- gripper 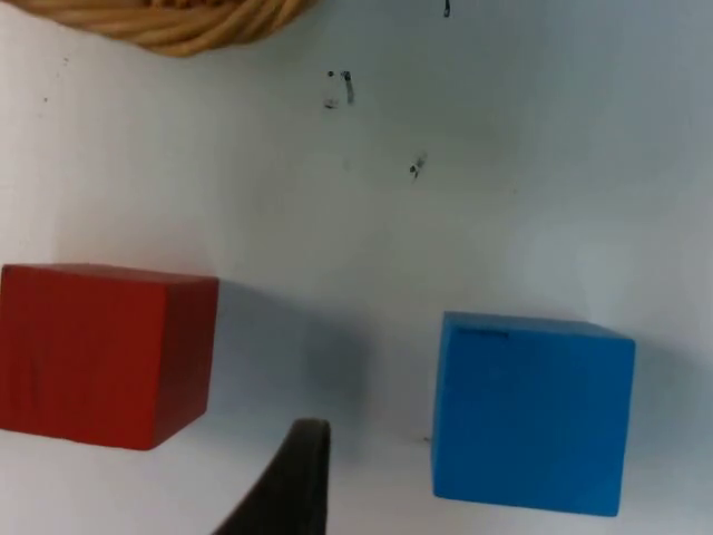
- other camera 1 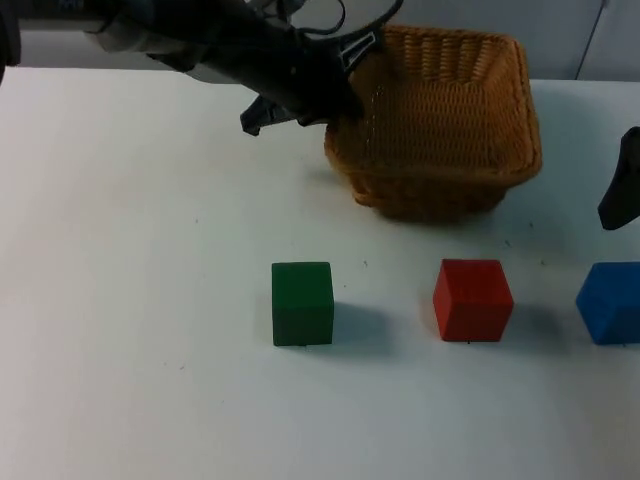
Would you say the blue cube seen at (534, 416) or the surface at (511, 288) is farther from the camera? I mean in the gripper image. the surface at (511, 288)
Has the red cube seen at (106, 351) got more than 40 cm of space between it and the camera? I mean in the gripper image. no
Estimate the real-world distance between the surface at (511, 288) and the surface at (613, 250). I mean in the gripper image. roughly 3.5 cm
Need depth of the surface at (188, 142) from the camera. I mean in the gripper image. roughly 24.1 cm
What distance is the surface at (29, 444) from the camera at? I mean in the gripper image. roughly 25.1 cm
